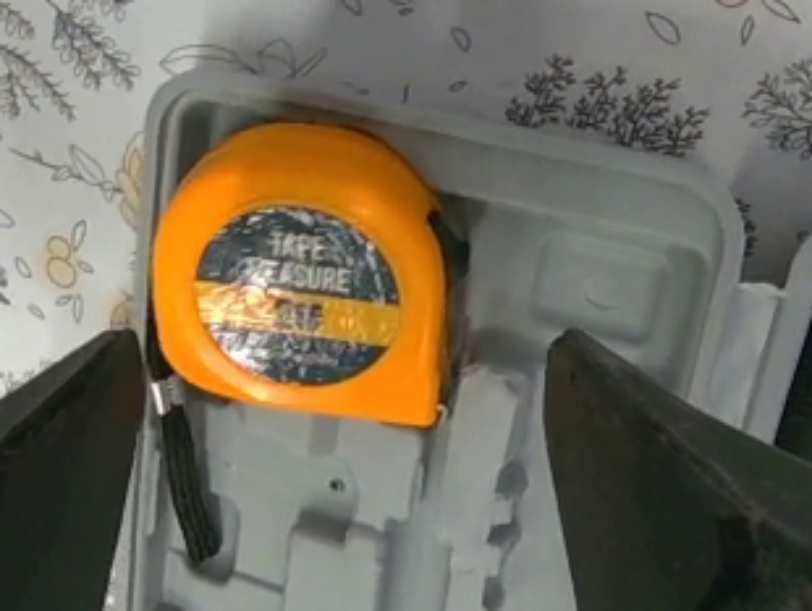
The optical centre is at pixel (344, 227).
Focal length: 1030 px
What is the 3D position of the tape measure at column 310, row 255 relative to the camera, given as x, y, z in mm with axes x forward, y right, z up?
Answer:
(195, -7, -5)
